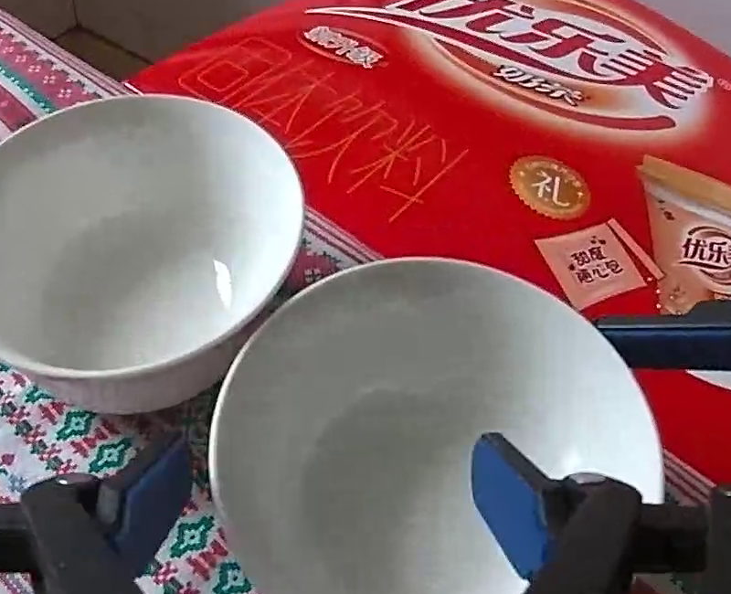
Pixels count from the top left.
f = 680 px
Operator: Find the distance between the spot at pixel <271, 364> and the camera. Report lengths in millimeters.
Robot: 169
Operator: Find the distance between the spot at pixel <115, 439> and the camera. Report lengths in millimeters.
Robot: 195
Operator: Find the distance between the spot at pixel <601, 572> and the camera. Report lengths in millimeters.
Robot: 73
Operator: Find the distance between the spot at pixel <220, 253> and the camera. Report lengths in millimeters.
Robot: 227
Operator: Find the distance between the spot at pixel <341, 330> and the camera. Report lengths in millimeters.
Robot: 181
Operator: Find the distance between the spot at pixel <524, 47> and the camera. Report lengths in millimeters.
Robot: 373
